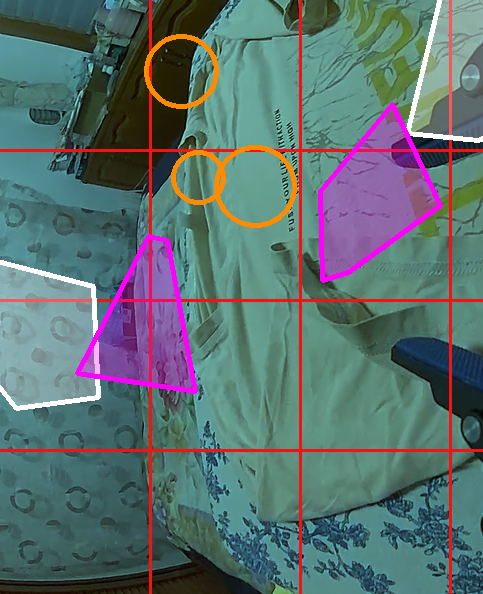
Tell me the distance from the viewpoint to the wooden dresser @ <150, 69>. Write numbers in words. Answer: One thousand four hundred two millimetres.
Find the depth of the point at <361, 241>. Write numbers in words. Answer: One hundred eighty-six millimetres.
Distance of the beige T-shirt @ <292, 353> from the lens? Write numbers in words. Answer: Two hundred thirty millimetres.
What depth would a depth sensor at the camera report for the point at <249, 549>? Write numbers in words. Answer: Two hundred seventy-one millimetres.
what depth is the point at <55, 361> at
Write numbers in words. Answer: One thousand eight hundred twenty-seven millimetres.
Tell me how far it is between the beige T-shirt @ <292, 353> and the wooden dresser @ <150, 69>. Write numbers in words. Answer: One thousand six hundred fifty-one millimetres.
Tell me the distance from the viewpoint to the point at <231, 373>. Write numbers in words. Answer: Two hundred eighty-seven millimetres.
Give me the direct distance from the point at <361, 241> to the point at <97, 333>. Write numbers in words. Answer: Two thousand forty-five millimetres.
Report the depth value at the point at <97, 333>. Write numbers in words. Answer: Two thousand one millimetres.
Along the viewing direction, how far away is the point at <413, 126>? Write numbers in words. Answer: One hundred fifty-six millimetres.
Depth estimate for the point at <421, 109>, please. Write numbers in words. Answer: One hundred fifty millimetres.
